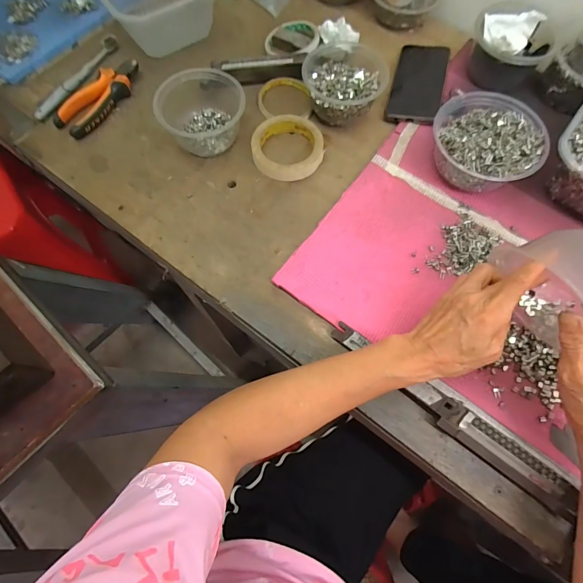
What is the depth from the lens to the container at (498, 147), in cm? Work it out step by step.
Opposite edges: (433, 140), (550, 140)
Real size across the line of sight ≈ 15.2 cm
Size in the image = 550 - 433 = 117 px
Focal length ≈ 350 px
Distance from the camera = focal length · real size / size in the image = 350 · 15.2 / 117 = 45.5 cm
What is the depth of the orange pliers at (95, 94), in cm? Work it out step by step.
Opposite edges: (62, 127), (133, 59)
Real size across the line of sight ≈ 14.5 cm
Size in the image = √((133 - 62)² + (127 - 59)²) = 98 px
Distance from the camera = focal length · real size / size in the image = 350 · 14.5 / 98 = 51.8 cm
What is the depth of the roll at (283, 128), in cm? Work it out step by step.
Opposite edges: (251, 149), (324, 149)
Real size across the line of sight ≈ 10.2 cm
Size in the image = 324 - 251 = 73 px
Distance from the camera = focal length · real size / size in the image = 350 · 10.2 / 73 = 48.9 cm
